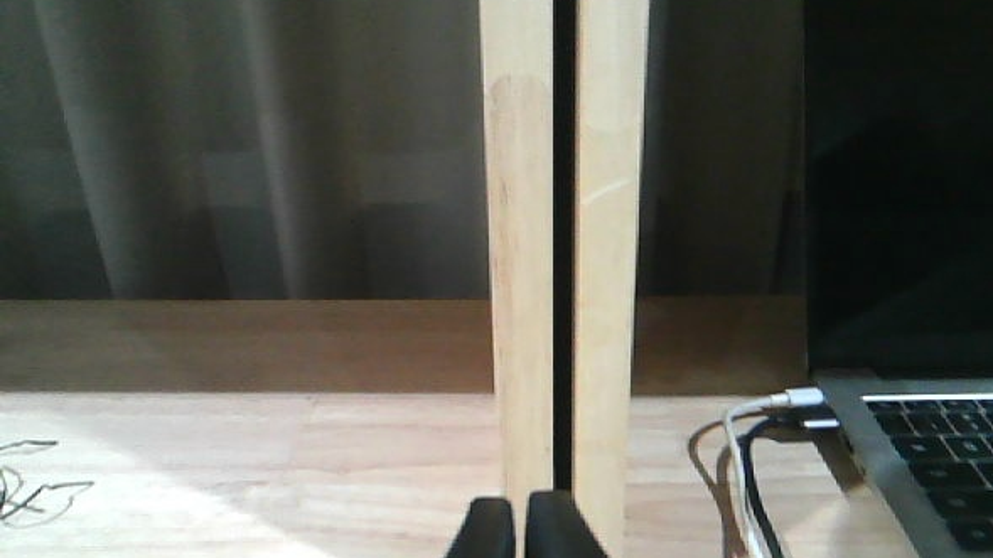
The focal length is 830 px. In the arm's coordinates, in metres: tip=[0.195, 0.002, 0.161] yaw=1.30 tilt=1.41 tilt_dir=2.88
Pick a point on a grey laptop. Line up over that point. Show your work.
Grey laptop: at (941, 76)
Spot straight below the gripper: below the picture
Error right in the picture ≈ 0.218 m
Error up in the picture ≈ 0.352 m
Picture right, in the arm's axes = (cos(yaw), sin(yaw)) = (cos(1.30), sin(1.30)) = (0.267, 0.964)
Picture up, in the arm's axes = (-sin(yaw), cos(yaw)) = (-0.964, 0.267)
Move = error right · picture right + error up · picture up = 0.218 · (0.267, 0.964) + 0.352 · (-0.964, 0.267) = (-0.281, 0.304) m
Goal = tip + move = (0.195, 0.002) + (-0.281, 0.304) = (-0.086, 0.306) m
Distance to move = √((-0.281)² + 0.304²) = 0.414 m
Lined up already (within 0.02 m)? 0.414 ≥ 0.02, so no
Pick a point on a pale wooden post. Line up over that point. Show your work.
Pale wooden post: at (619, 76)
Spot straight below the gripper: below the picture
Error right in the picture ≈ 0.027 m
Error up in the picture ≈ 0.134 m
Picture right, in the arm's axes = (cos(yaw), sin(yaw)) = (cos(1.30), sin(1.30)) = (0.267, 0.964)
Picture up, in the arm's axes = (-sin(yaw), cos(yaw)) = (-0.964, 0.267)
Move = error right · picture right + error up · picture up = 0.027 · (0.267, 0.964) + 0.134 · (-0.964, 0.267) = (-0.122, 0.062) m
Goal = tip + move = (0.195, 0.002) + (-0.122, 0.062) = (0.073, 0.064) m
Distance to move = √((-0.122)² + 0.062²) = 0.137 m
Lined up already (within 0.02 m)? 0.137 ≥ 0.02, so no
